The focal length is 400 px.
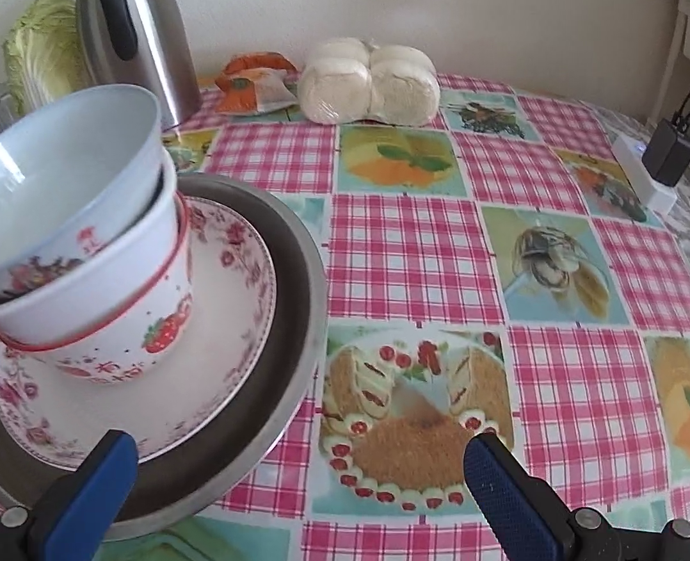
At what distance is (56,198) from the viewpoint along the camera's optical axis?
0.140 m

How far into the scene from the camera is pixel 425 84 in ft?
1.173

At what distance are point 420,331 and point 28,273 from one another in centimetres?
21.4

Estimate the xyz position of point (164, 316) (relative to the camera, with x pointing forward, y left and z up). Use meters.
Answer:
(0.158, 0.078, -0.015)

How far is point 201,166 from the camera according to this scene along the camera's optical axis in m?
0.357

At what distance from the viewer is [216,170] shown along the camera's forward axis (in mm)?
351

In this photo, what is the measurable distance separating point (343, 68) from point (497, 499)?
0.380m

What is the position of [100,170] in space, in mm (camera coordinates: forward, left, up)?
(149, 109, 53)

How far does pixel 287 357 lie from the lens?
16.8 cm

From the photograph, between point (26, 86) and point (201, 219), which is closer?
point (201, 219)

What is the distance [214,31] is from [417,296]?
20.09 inches

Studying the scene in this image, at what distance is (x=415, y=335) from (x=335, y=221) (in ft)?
0.372

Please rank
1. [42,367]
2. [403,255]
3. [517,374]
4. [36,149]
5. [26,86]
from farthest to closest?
1. [26,86]
2. [403,255]
3. [517,374]
4. [42,367]
5. [36,149]

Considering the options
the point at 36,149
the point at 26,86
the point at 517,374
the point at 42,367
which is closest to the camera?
the point at 36,149

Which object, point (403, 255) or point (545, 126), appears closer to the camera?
point (403, 255)

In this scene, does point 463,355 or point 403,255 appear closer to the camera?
point 463,355

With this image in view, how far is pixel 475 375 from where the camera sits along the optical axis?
22.8 centimetres

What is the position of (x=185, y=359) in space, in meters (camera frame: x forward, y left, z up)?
(0.196, 0.085, -0.042)

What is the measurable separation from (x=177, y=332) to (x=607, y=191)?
429 millimetres

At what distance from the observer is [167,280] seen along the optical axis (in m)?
0.149

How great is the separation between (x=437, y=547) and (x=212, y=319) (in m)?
0.176

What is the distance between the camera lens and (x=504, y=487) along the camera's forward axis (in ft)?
0.272

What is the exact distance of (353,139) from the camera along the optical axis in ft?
1.248
